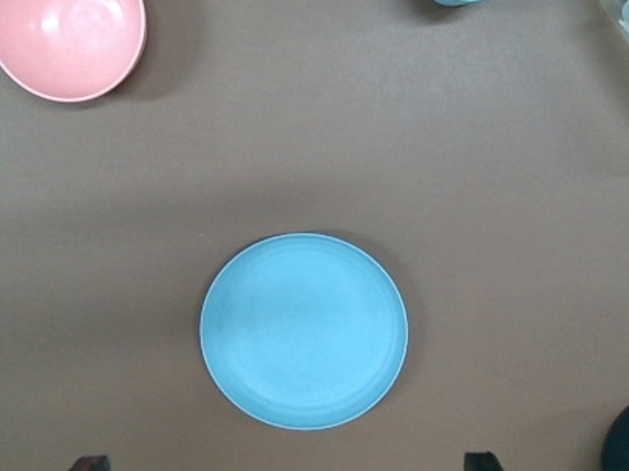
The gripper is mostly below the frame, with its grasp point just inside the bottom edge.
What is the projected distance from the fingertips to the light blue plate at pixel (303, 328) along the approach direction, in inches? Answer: 16.7 inches.
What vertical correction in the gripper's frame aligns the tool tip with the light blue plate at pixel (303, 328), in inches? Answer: Down 2.8 inches.
